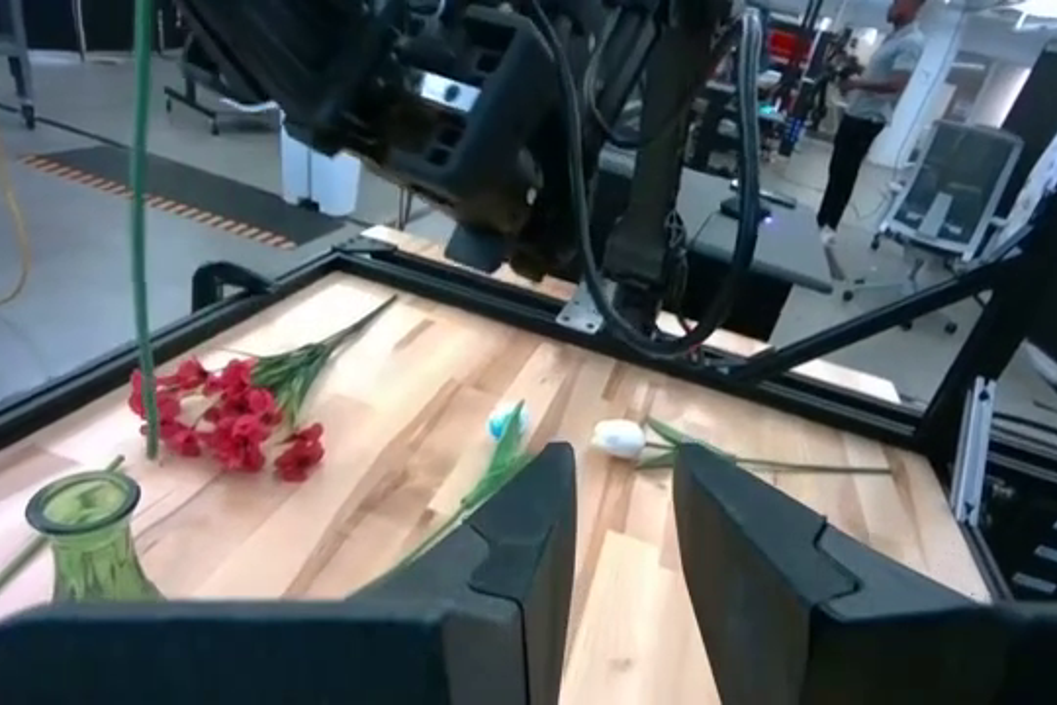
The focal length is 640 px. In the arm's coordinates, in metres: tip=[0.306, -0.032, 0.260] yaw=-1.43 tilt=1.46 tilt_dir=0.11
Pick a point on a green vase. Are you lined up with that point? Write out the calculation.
Green vase: pixel (79, 512)
Where the gripper would land, going straight down: below the image
Gap right in the image ≈ -0.170 m
Gap up in the image ≈ 0.102 m
Image right, in the arm's axes = (cos(yaw), sin(yaw)) = (cos(-1.43), sin(-1.43)) = (0.140, -0.990)
Image up, in the arm's axes = (-sin(yaw), cos(yaw)) = (0.990, 0.140)
Move = gap right × image right + gap up × image up = -0.170 × (0.140, -0.990) + 0.102 × (0.990, 0.140) = (0.077, 0.183) m
Target = tip + move = (0.306, -0.032) + (0.077, 0.183) = (0.383, 0.151) m
Length of the move = √(0.077² + 0.183²) = 0.199 m
Lined up (within 0.02 m)? 0.199 ≥ 0.02, so no
